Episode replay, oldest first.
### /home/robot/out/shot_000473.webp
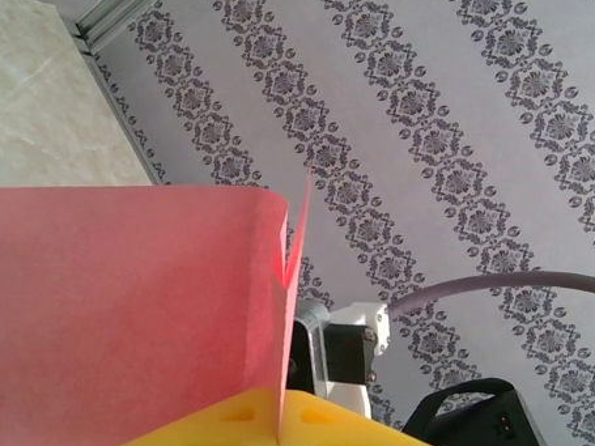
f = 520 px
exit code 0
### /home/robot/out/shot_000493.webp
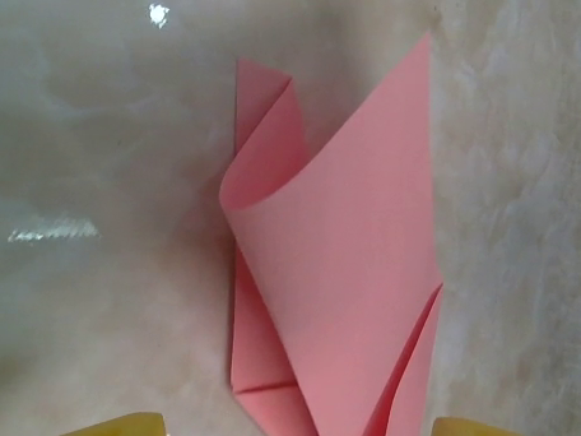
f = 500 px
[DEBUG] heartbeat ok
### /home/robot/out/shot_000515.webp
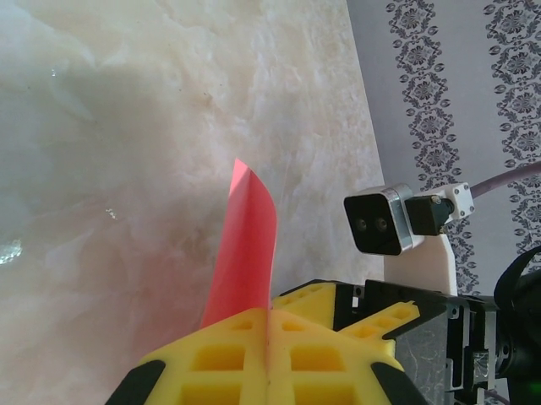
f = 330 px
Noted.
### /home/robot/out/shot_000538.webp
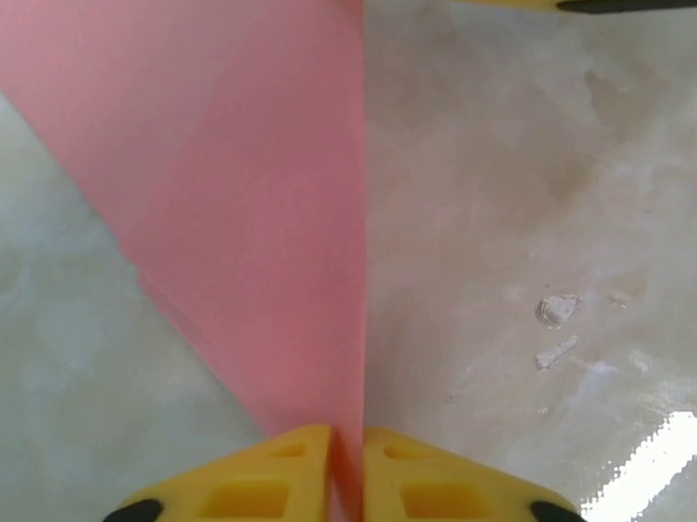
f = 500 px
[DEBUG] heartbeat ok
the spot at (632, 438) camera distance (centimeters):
11.0
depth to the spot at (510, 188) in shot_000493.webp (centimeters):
27.6
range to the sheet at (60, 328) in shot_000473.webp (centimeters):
12.2
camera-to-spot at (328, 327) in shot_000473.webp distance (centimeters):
20.6
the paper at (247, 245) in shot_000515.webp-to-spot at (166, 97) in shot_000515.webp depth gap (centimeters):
5.8
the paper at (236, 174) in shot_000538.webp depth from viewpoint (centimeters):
12.3
